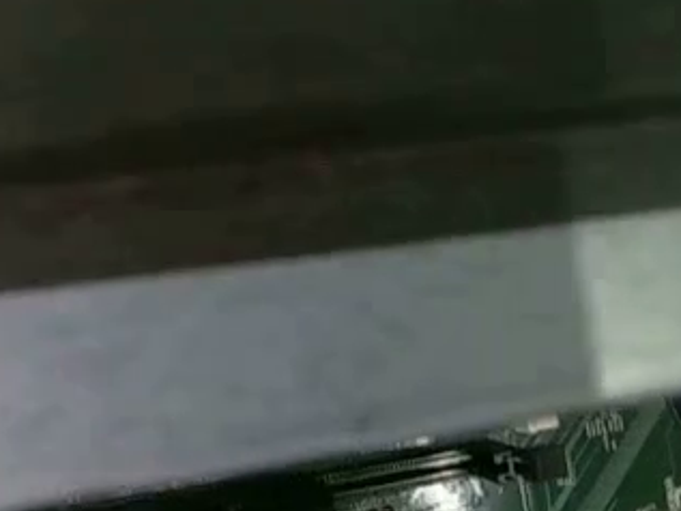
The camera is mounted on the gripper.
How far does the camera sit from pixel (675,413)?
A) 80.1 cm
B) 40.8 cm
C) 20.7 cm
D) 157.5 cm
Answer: C
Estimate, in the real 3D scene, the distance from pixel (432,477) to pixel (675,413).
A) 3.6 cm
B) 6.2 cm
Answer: B
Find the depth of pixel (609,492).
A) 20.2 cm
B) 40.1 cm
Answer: A
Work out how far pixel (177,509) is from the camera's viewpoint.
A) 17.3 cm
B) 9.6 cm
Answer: A
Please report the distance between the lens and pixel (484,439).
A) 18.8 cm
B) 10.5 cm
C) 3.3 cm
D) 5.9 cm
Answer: A
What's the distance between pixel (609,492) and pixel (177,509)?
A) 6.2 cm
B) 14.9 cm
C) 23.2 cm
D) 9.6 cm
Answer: D
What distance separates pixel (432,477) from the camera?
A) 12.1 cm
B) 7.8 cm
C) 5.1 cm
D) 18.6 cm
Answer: D
